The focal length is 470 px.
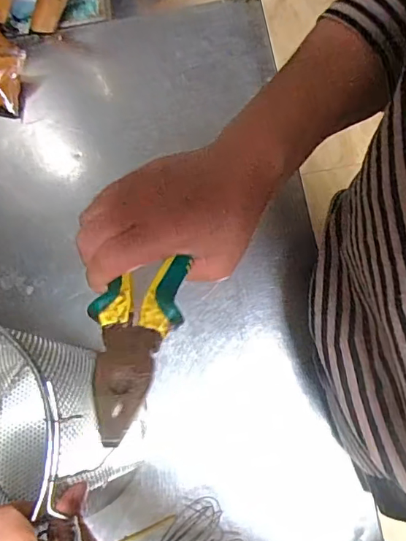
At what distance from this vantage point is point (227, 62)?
0.569 meters

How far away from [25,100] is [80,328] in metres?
0.293

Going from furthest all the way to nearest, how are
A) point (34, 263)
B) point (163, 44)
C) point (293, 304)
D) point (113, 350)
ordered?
point (163, 44)
point (34, 263)
point (293, 304)
point (113, 350)

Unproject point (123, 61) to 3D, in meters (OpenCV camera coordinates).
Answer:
(-0.096, -0.258, 0.593)

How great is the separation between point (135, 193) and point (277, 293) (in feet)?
0.750

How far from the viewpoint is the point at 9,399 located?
1.588 feet

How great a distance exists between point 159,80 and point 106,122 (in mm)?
81

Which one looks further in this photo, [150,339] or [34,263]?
[34,263]

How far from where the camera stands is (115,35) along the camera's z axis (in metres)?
0.613

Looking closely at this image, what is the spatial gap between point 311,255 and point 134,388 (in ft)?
0.947

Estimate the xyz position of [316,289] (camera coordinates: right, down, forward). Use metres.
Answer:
(0.089, 0.015, 0.361)

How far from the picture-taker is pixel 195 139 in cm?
56.4

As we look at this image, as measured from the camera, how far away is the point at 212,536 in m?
0.423

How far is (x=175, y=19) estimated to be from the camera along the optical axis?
61.1cm

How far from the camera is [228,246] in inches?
11.91

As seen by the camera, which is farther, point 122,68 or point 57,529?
point 122,68

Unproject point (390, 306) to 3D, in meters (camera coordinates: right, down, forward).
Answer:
(0.099, 0.019, 0.242)

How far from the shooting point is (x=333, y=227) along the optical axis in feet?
1.180

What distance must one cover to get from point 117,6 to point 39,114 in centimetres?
104.1

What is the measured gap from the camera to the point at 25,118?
586mm

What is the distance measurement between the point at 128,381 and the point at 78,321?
0.858 ft

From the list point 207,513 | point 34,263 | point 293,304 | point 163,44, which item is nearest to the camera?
point 207,513
